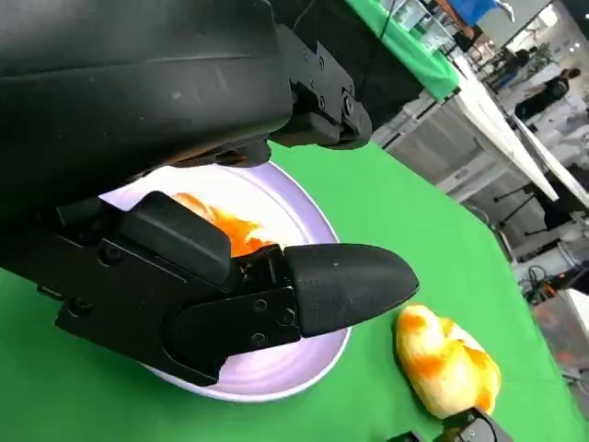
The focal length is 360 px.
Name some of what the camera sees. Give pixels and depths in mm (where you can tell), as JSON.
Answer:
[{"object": "orange-glazed bread", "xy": [231, 231]}, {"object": "plate", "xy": [304, 216], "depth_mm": 312}]

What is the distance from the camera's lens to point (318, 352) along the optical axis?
235 mm

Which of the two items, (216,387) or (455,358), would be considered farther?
(455,358)

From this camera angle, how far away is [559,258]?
6.968 feet

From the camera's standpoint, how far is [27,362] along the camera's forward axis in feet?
0.51

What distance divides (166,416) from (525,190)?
13.731 feet

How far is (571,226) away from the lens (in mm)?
2140

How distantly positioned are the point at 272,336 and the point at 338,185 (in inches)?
12.46

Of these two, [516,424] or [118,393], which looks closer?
[118,393]

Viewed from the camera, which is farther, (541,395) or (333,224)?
(541,395)

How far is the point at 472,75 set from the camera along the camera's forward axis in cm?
145.0

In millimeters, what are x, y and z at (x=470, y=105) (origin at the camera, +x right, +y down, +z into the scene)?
(517, -354, 1086)

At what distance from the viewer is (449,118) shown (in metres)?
3.78

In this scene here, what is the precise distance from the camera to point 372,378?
0.28m

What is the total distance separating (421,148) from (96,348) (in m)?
3.21

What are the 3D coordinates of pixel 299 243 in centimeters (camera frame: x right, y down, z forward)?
(0.0, 1.8, 30.3)

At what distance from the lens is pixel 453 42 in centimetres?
95.1

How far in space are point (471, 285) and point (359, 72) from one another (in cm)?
63.0
